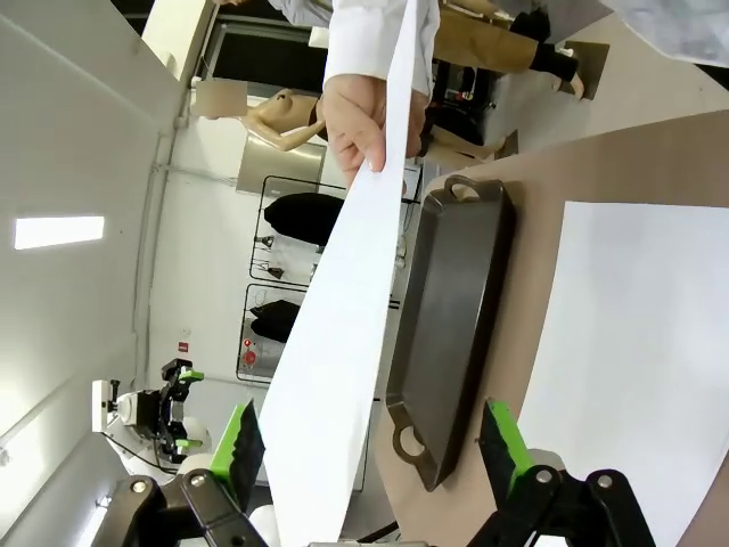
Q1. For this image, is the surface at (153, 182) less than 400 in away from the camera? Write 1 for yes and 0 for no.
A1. 1

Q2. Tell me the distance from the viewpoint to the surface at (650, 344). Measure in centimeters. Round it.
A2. 22 cm

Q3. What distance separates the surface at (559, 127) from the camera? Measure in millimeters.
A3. 1698 mm

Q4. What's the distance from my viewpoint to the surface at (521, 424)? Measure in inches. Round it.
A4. 14 in

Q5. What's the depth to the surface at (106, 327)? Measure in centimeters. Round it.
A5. 321 cm

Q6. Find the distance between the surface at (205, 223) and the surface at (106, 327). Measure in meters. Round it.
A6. 1.56 m

